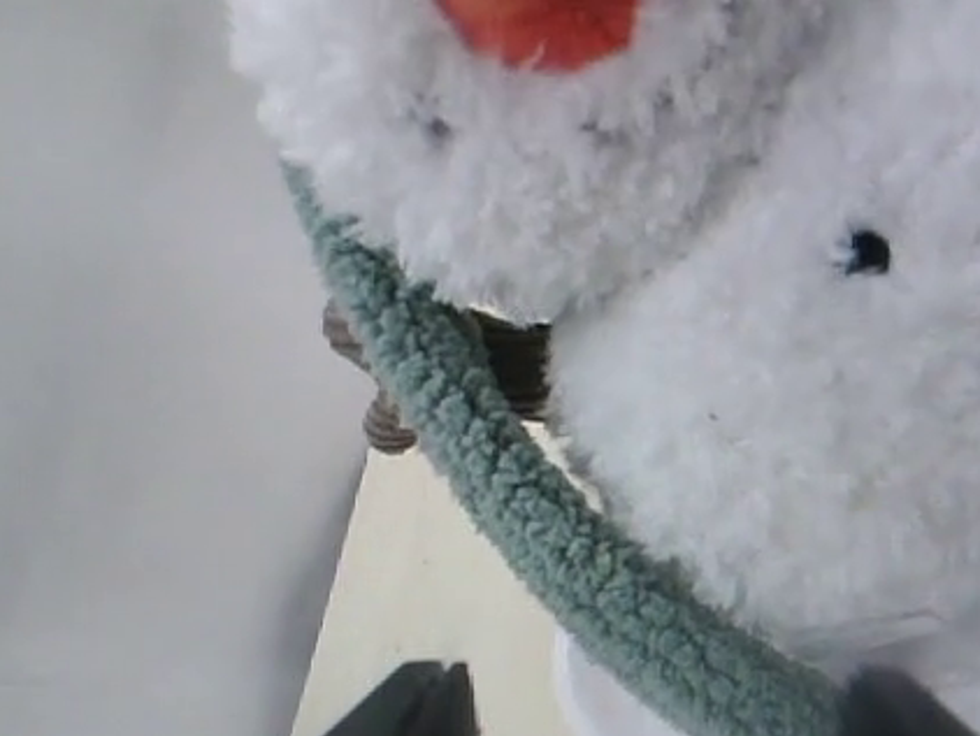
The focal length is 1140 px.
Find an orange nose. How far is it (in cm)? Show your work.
Location: (553, 31)
Edge pixels: (458, 31), (632, 31)
Span in pixels = 632 - 458 = 174 px
Real span ≈ 2.4 cm
Depth = focal length * real span / span in pixels = 1140 * 2.4 / 174 = 15.7 cm
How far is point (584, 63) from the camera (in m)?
0.162
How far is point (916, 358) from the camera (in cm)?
17.7
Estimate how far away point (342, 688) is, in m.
0.406
